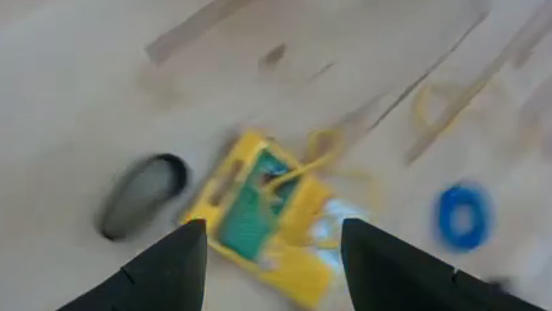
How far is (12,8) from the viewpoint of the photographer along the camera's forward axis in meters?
0.19

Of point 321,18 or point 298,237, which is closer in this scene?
point 298,237

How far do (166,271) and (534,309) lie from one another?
0.06 metres

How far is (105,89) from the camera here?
21.1 centimetres

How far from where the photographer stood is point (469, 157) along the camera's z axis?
34.9cm

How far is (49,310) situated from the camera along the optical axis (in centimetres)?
19.6

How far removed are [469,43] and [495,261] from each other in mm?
186

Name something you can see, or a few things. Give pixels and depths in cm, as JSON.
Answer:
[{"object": "yellow-green card box", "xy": [263, 215], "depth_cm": 24.3}]

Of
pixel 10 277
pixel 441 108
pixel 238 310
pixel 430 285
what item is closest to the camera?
pixel 430 285

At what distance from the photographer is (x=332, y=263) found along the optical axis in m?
0.27

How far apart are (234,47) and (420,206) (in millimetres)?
186

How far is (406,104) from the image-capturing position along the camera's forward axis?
0.32 meters

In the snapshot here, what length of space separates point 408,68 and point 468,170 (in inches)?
3.98

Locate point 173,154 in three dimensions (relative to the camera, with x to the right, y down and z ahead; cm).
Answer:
(-5.8, 0.0, 22.7)

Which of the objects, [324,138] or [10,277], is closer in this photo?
[10,277]

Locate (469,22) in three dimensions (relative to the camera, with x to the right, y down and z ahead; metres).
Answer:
(0.158, -0.110, 0.351)

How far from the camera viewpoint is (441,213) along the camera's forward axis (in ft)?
1.09

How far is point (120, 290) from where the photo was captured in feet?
0.21
